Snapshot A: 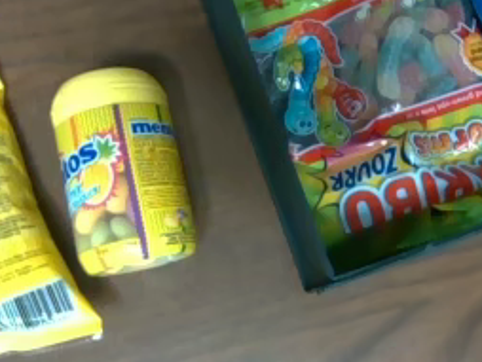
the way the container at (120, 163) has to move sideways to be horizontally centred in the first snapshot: right.
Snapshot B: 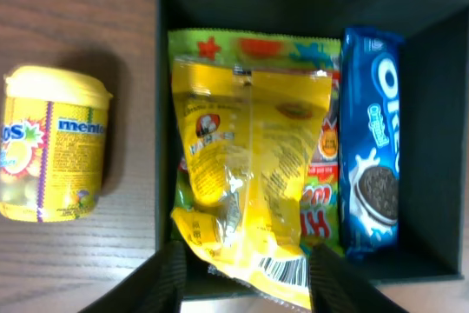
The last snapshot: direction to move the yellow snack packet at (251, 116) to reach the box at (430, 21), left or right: right
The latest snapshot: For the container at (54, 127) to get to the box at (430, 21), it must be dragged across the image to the right.
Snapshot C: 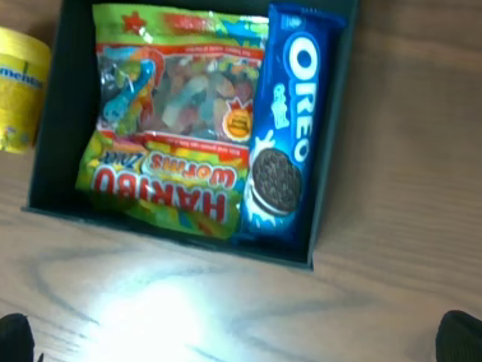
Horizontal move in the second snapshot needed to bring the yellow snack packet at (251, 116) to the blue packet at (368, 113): right.
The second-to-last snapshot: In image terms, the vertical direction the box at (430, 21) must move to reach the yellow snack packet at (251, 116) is down.
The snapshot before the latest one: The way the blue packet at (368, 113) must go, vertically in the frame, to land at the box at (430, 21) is up.
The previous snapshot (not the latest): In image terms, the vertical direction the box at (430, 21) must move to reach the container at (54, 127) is down.
